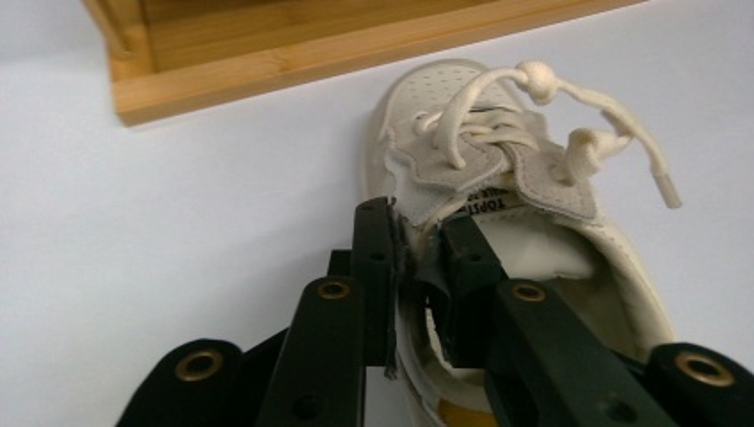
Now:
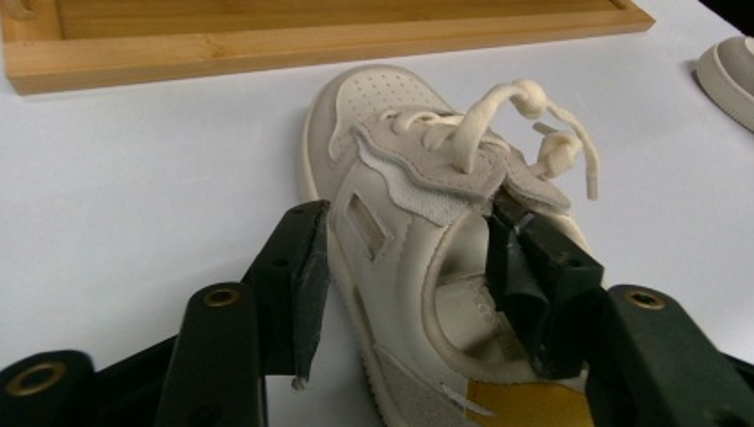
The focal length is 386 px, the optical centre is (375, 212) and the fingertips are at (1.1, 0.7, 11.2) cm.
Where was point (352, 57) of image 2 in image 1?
[415, 53]
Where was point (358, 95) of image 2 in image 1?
[409, 96]
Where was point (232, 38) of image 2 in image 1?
[296, 50]
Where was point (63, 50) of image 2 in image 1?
[156, 83]
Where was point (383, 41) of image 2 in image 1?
[445, 33]
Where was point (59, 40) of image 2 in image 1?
[153, 73]
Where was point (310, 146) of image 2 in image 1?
[366, 152]
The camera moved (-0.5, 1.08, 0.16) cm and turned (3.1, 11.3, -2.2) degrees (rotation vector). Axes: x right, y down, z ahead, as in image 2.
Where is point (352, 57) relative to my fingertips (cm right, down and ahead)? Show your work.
Match in image 1: (415, 53)
Lens distortion: small
Without the rotation = (415, 53) rotated by (-3.1, -11.3, 2.2) degrees = (344, 77)
Parallax in y = 77 - 57 = 20 px
Pixels from centre = 77 - 212 = -135 px
Depth = (focal length · move down - pixels from centre · move ahead) / parallax = (386 · 1.08 - (-135) · 0.16) / 20 = (416.88 - (-21.6)) / 20 = 438.48 / 20 = 21.9 cm
Right of the camera = (x - centre x) · depth / focal length = (352 - 375) · 21.9 / 386 = -1.3 cm
Down from the camera = (y - centre y) · depth / focal length = (57 - 212) · 21.9 / 386 = -8.8 cm
From the fingertips = (right, down, depth) - fingertips = (-1.3, -8.8, 21.9) - (1.1, 0.7, 11.2) = (-2.4, -9.5, 10.7) cm
Between the fingers? no
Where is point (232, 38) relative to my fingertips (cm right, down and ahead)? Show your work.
Match in image 1: (296, 50)
Lens distortion: small
Without the rotation = (296, 50) rotated by (-3.1, -11.3, 2.2) degrees = (221, 61)
Parallax in y = 61 - 38 = 23 px
Pixels from centre = 61 - 212 = -151 px
Depth = (focal length · move down - pixels from centre · move ahead) / parallax = (386 · 1.08 - (-151) · 0.16) / 23 = (416.88 - (-24.16)) / 23 = 441.04 / 23 = 19.2 cm
Right of the camera = (x - centre x) · depth / focal length = (232 - 375) · 19.2 / 386 = -7.1 cm
Down from the camera = (y - centre y) · depth / focal length = (38 - 212) · 19.2 / 386 = -8.7 cm
From the fingertips = (right, down, depth) - fingertips = (-7.1, -8.7, 19.2) - (1.1, 0.7, 11.2) = (-8.2, -9.4, 8.0) cm
Between the fingers? no
